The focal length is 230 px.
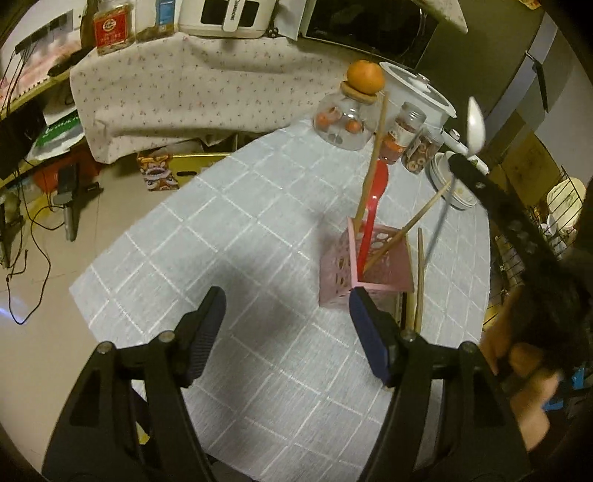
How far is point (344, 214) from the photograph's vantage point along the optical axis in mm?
361

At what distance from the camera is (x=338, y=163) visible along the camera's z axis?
0.42 meters

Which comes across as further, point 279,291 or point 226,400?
point 279,291

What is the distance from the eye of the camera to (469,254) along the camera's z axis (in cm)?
39.7

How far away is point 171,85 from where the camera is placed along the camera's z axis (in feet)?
1.34

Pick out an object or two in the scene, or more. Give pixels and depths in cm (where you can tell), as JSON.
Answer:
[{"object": "grey checked tablecloth", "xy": [230, 230], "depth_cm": 30.1}, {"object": "red spoon", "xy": [373, 206], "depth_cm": 20.8}, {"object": "pink perforated utensil holder", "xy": [365, 265], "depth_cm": 24.9}, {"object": "white spoon", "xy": [476, 125]}]

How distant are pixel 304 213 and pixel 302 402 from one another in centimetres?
26.2

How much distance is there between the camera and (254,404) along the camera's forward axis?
0.20 meters

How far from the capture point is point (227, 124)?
53.8 centimetres

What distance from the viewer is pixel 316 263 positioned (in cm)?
30.7

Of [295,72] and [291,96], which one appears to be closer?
[295,72]

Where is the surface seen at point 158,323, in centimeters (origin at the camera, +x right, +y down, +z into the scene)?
(-14.9, 10.4, 21.9)

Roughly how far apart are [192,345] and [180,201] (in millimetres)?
276

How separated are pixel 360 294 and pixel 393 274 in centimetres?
15.8

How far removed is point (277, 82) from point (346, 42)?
8.94 inches

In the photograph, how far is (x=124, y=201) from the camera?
555mm

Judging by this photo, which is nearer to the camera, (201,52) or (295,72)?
(201,52)

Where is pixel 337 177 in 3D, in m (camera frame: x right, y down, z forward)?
(0.093, -0.103, 0.403)
